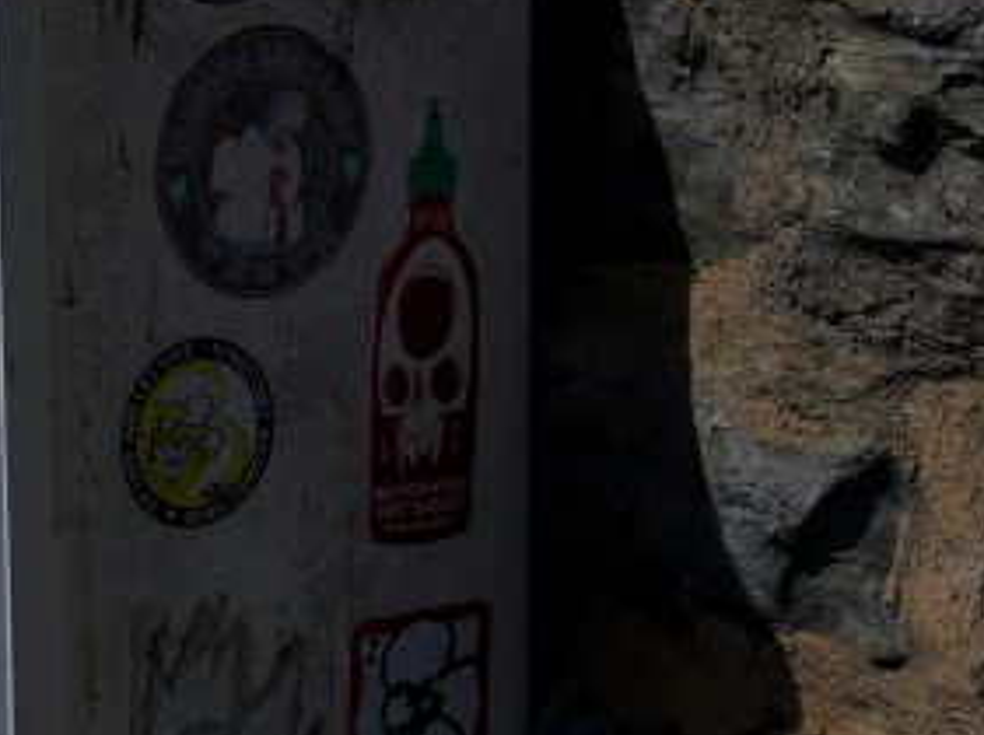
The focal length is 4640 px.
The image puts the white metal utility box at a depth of 1.47 metres.
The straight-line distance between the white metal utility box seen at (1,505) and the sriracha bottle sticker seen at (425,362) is 0.18 metres.
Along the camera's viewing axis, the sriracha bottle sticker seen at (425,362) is 1.58 metres out.
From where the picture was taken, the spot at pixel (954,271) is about 1.50 metres away.
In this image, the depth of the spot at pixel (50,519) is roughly 1.49 metres.
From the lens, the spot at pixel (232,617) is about 1.55 metres away.
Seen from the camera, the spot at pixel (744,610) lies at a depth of 1.58 metres.
